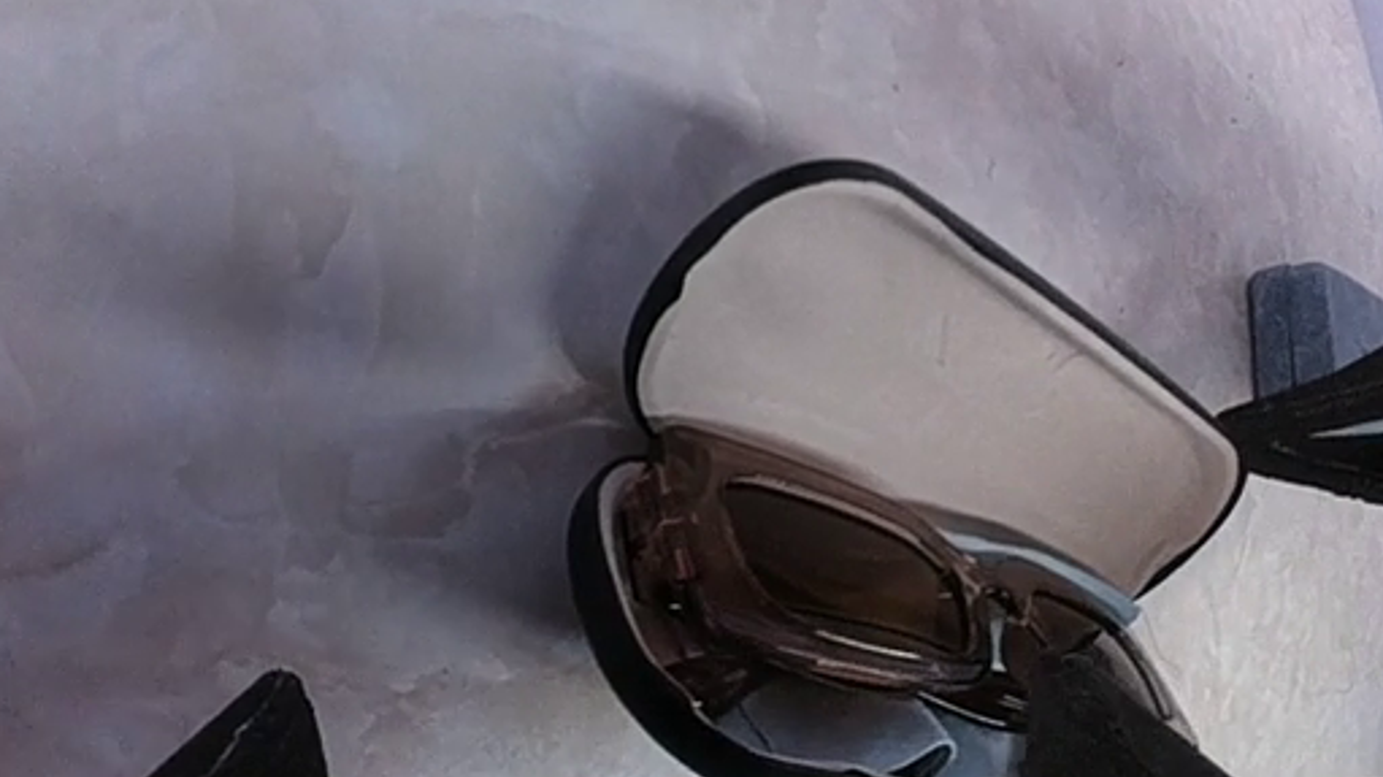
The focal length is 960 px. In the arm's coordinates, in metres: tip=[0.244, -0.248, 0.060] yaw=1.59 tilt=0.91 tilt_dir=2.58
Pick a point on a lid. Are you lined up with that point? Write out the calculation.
Lid: at (832, 323)
Spot straight below the gripper: (473, 659)
Offset right in the image ≈ 0.050 m
Offset up in the image ≈ 0.052 m
Image right, in the arm's axes = (cos(yaw), sin(yaw)) = (cos(1.59), sin(1.59)) = (-0.019, 1.000)
Image up, in the arm's axes = (-sin(yaw), cos(yaw)) = (-1.000, -0.019)
Move = offset right * image right + offset up * image up = 0.050 * (-0.019, 1.000) + 0.052 * (-1.000, -0.019) = (-0.053, 0.049) m
Target = tip + move = (0.244, -0.248) + (-0.053, 0.049) = (0.191, -0.199) m
Length of the move = sqrt((-0.053)^2 + 0.049^2) = 0.072 m
Lined up (within 0.02 m)? 0.072 >= 0.02, so no
